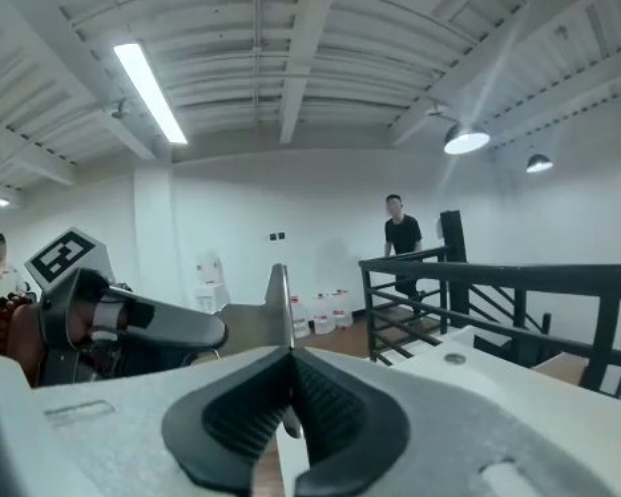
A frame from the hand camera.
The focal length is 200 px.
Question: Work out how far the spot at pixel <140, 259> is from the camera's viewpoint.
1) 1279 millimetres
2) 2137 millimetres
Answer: 2)

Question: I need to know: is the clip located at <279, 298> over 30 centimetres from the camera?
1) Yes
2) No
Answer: 2)

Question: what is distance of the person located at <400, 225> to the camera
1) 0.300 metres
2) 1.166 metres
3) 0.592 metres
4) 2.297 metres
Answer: 4)

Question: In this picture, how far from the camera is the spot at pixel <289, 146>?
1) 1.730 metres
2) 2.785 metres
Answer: 2)

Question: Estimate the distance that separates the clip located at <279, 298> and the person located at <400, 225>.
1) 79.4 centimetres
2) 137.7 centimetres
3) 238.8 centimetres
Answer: 3)

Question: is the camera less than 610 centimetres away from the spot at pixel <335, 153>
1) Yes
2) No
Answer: 1)

